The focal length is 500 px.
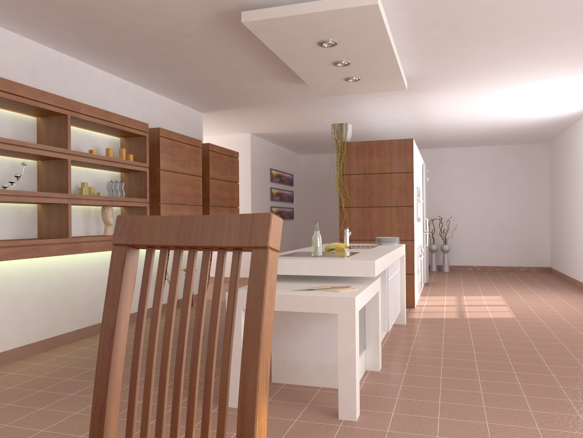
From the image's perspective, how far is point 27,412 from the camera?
110 inches

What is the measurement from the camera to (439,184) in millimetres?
10390

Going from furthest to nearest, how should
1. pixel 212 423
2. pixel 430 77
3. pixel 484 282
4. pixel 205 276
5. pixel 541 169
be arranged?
pixel 541 169, pixel 484 282, pixel 430 77, pixel 212 423, pixel 205 276

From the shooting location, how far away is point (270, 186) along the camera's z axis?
934 cm

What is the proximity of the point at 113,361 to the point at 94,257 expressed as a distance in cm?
412

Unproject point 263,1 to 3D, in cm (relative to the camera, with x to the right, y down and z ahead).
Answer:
(-18, -144, 334)

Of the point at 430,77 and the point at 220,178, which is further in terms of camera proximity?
the point at 220,178

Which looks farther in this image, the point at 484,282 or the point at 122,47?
the point at 484,282

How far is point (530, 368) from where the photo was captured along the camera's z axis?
3.52m

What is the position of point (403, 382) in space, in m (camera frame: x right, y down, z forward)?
(0.72, 1.05, 3.24)

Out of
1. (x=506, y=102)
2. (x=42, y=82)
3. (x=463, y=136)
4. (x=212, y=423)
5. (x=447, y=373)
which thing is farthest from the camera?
(x=463, y=136)

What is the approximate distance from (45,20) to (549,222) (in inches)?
365

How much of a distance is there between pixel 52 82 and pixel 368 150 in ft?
11.5

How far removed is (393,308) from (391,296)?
0.17 m

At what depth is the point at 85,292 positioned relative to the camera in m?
4.58

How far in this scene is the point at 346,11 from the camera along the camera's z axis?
3174mm

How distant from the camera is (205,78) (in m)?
5.14

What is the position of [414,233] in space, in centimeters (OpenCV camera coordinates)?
(147, 17, 603)

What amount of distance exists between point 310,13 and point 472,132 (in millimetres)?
6073

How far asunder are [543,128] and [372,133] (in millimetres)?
2722

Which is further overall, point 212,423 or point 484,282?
point 484,282

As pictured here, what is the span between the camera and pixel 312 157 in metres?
11.2

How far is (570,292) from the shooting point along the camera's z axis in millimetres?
7114
